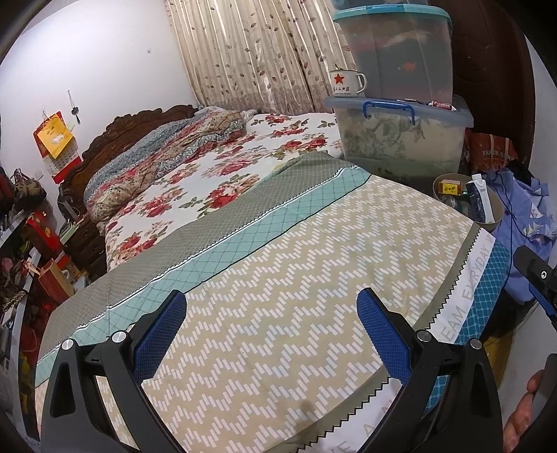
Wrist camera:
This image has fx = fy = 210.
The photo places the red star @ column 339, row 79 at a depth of 490 millimetres.
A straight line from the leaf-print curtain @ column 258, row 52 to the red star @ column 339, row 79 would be 1168 millimetres long.
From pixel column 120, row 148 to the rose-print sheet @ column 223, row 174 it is 1554 millimetres.
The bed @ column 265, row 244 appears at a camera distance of 391 millimetres.
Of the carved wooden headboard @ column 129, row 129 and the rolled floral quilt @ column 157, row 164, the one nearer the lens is the rolled floral quilt.
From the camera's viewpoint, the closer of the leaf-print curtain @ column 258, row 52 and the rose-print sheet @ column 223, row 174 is the rose-print sheet.
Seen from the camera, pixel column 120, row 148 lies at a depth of 1595 millimetres.
